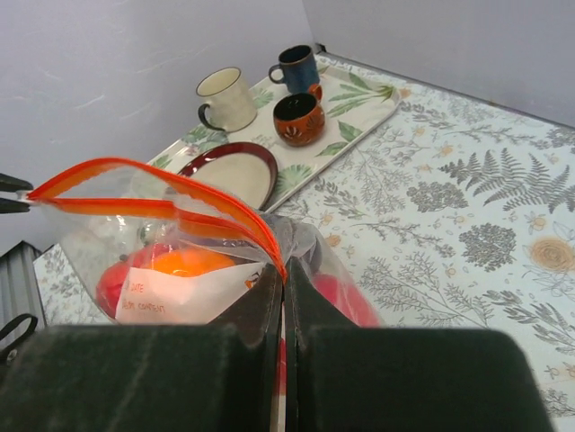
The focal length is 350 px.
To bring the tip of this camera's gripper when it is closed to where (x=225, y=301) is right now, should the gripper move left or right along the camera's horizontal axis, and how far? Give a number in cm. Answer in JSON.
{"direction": "left", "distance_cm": 2.7}

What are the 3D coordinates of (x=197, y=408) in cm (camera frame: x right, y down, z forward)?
(-0.8, 1.6, 2.9)

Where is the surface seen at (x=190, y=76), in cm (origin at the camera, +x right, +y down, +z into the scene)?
(-19.5, -28.5, 70.2)

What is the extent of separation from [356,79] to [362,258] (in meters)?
0.38

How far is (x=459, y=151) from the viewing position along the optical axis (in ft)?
1.59

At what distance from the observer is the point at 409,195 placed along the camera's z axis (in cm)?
46.6

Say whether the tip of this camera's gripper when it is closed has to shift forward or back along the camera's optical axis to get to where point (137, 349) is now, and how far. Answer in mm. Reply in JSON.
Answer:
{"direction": "back", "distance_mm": 117}

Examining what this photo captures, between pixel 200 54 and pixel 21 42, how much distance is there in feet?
0.95

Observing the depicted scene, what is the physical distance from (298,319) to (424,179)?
1.439ft

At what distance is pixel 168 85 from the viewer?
2.254 feet

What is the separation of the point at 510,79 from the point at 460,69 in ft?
0.27

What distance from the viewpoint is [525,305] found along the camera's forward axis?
34.3cm

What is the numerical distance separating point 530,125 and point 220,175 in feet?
1.50

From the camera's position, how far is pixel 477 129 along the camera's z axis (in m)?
0.50

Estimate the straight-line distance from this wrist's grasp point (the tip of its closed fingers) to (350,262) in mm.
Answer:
297

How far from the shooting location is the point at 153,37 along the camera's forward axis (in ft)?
2.06

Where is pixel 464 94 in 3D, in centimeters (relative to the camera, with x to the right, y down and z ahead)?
(28.7, -20.3, 56.9)

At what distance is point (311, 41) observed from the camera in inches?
32.10

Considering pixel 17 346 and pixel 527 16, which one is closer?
pixel 527 16

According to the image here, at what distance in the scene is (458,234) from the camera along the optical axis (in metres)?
0.41

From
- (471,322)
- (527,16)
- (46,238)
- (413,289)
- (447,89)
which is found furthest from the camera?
(46,238)

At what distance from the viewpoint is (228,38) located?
70.5 centimetres

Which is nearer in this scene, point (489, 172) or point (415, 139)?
point (489, 172)

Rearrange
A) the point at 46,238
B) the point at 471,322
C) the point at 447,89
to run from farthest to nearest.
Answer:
the point at 46,238, the point at 447,89, the point at 471,322

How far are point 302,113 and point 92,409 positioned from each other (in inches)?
22.13

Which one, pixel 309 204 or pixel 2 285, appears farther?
pixel 2 285

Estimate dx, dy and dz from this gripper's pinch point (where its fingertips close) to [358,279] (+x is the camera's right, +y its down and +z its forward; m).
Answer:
(0.085, 0.051, 0.266)
